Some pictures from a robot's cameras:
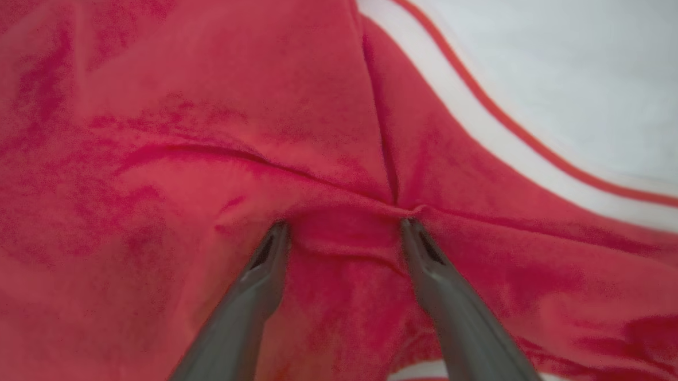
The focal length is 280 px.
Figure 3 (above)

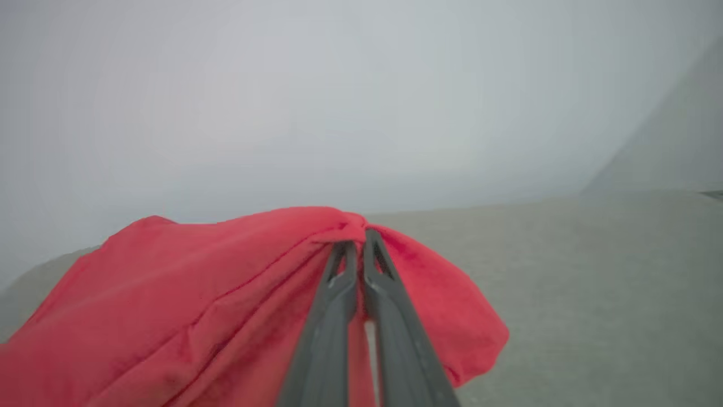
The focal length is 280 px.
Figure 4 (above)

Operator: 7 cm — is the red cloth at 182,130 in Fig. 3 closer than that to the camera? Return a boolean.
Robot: false
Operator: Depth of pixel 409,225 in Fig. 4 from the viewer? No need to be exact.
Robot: about 39 cm
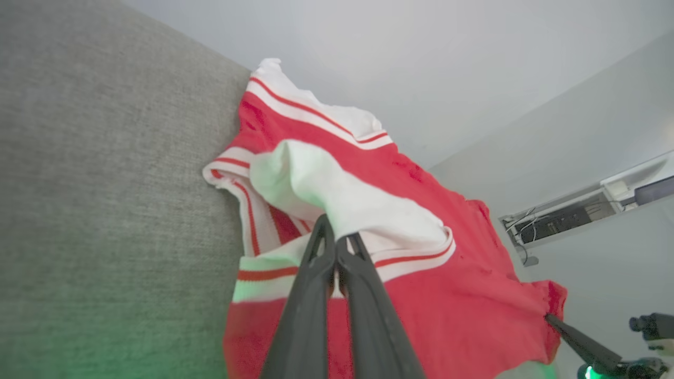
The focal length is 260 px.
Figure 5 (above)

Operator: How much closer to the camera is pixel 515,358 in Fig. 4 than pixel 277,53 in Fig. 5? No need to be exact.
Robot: 12 cm
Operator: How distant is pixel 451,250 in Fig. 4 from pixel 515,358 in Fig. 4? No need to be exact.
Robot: about 13 cm
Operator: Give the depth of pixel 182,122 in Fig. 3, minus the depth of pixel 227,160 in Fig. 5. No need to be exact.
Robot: -4 cm
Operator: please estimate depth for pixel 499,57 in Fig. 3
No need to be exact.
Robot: about 13 cm
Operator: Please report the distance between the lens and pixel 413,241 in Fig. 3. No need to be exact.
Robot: about 10 cm
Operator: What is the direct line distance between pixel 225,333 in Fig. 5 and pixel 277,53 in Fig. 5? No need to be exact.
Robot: about 37 cm
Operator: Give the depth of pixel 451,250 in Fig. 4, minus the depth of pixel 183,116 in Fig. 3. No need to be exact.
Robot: 23 cm
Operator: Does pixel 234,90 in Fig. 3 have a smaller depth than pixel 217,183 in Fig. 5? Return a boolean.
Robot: true
